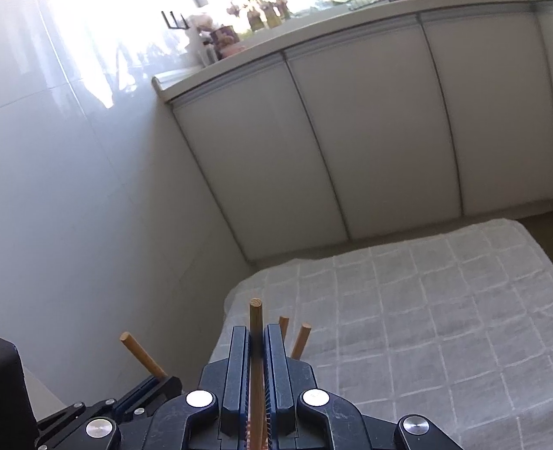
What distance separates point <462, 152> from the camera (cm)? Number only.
79.2
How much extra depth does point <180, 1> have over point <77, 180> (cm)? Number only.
55.7
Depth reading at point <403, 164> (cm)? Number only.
85.8
